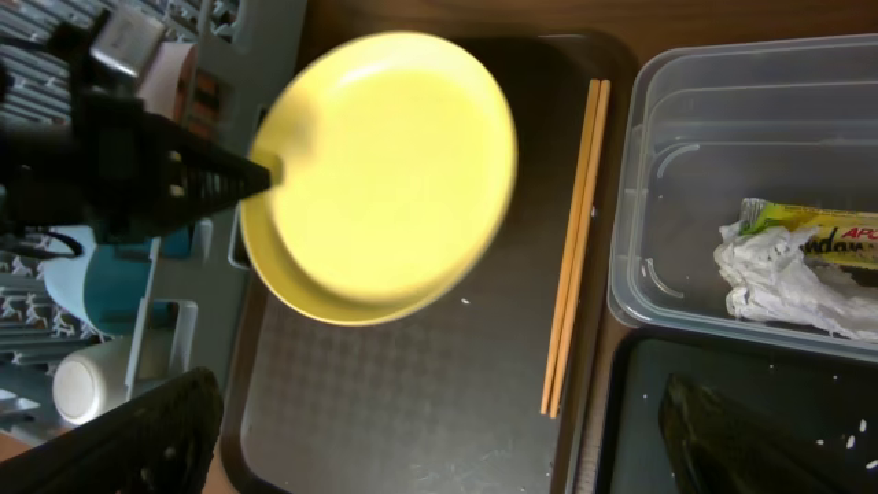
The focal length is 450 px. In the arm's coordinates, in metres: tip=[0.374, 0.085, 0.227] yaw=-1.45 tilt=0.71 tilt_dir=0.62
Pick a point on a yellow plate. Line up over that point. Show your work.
Yellow plate: at (386, 143)
Spot straight below the gripper: (564, 353)
Error right in the image ≈ -0.103 m
Error up in the image ≈ 0.138 m
Image right, in the arm's axes = (cos(yaw), sin(yaw)) = (cos(-1.45), sin(-1.45)) = (0.121, -0.993)
Image up, in the arm's axes = (-sin(yaw), cos(yaw)) = (0.993, 0.121)
Move = error right * image right + error up * image up = -0.103 * (0.121, -0.993) + 0.138 * (0.993, 0.121) = (0.125, 0.119) m
New position = tip + move = (0.374, 0.085) + (0.125, 0.119) = (0.499, 0.204) m
Distance to move = sqrt(0.125^2 + 0.119^2) = 0.173 m
Lined up before moving (within 0.02 m)? 0.173 >= 0.02, so no
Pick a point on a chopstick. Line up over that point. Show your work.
Chopstick: at (571, 302)
Spot straight below the gripper: (564, 353)
Error right in the image ≈ 0.006 m
Error up in the image ≈ 0.034 m
Image right, in the arm's axes = (cos(yaw), sin(yaw)) = (cos(-1.45), sin(-1.45)) = (0.121, -0.993)
Image up, in the arm's axes = (-sin(yaw), cos(yaw)) = (0.993, 0.121)
Move = error right * image right + error up * image up = 0.006 * (0.121, -0.993) + 0.034 * (0.993, 0.121) = (0.034, -0.002) m
New position = tip + move = (0.374, 0.085) + (0.034, -0.002) = (0.408, 0.083) m
Distance to move = sqrt(0.034^2 + (-0.002)^2) = 0.034 m
Lined up before moving (within 0.02 m)? 0.034 >= 0.02, so no
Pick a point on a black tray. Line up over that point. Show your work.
Black tray: at (388, 406)
Spot straight below the gripper: (564, 353)
Error right in the image ≈ -0.134 m
Error up in the image ≈ -0.045 m
Image right, in the arm's axes = (cos(yaw), sin(yaw)) = (cos(-1.45), sin(-1.45)) = (0.121, -0.993)
Image up, in the arm's axes = (-sin(yaw), cos(yaw)) = (0.993, 0.121)
Move = error right * image right + error up * image up = -0.134 * (0.121, -0.993) + (-0.045) * (0.993, 0.121) = (-0.061, 0.128) m
New position = tip + move = (0.374, 0.085) + (-0.061, 0.128) = (0.313, 0.213) m
Distance to move = sqrt((-0.061)^2 + 0.128^2) = 0.142 m
Lined up before moving (within 0.02 m)? 0.142 >= 0.02, so no
